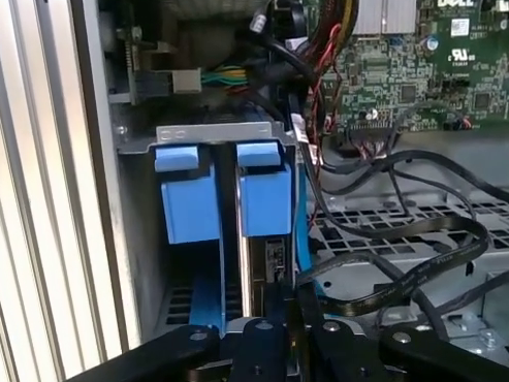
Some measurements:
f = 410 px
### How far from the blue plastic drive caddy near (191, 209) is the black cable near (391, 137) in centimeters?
19

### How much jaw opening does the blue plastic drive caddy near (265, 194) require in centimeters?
2

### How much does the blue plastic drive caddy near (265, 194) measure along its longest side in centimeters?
4

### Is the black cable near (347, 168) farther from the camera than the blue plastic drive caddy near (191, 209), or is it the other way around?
black cable

